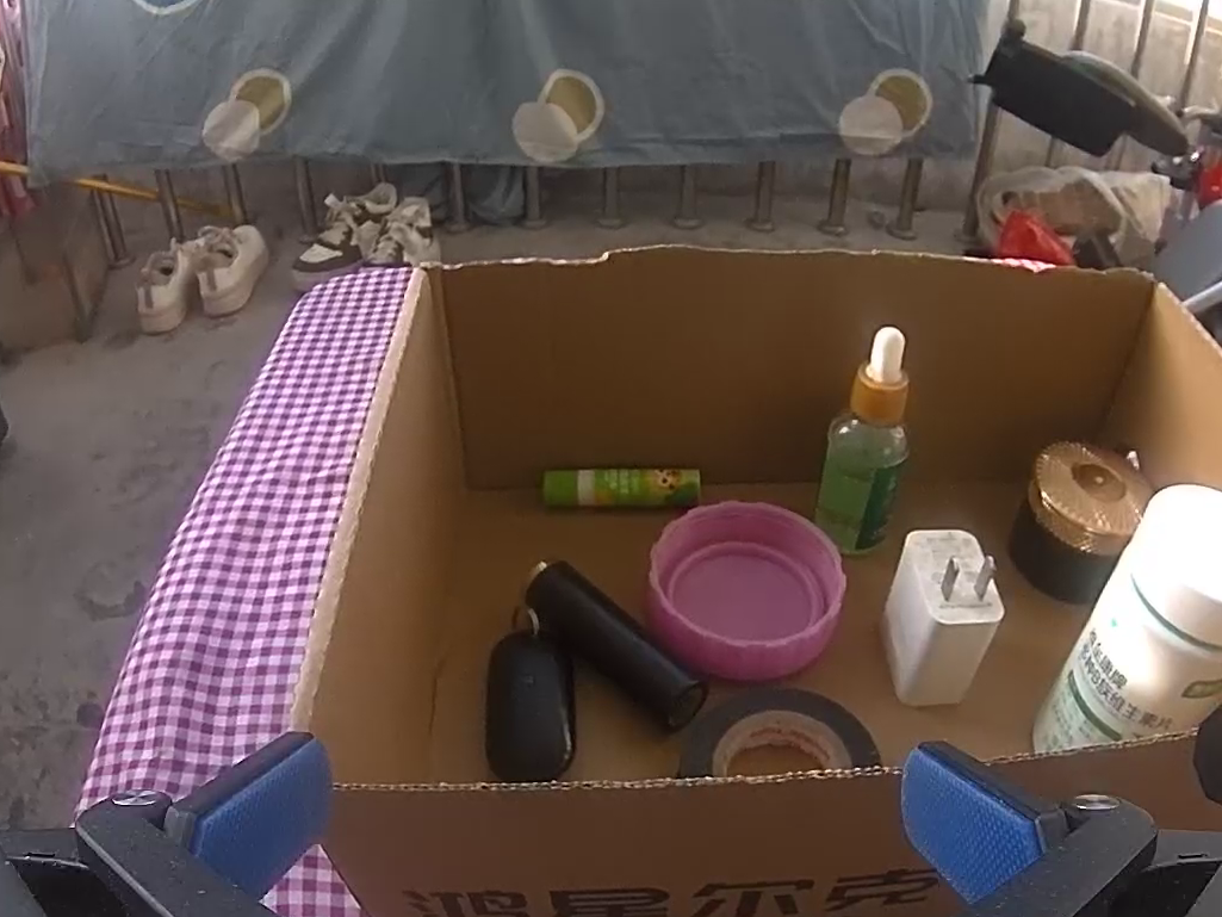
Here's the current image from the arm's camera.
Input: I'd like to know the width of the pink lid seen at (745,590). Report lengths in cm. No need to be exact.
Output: 7 centimetres.
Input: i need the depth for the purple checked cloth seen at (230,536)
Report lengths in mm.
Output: 354 millimetres.
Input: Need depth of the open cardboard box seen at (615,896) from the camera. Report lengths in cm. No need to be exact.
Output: 20 centimetres.
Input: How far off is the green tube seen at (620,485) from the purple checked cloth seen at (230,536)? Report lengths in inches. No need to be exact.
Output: 6 inches.
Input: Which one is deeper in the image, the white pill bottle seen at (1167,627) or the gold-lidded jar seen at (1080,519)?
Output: The gold-lidded jar.
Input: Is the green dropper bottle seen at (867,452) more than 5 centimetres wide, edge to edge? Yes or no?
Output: No.
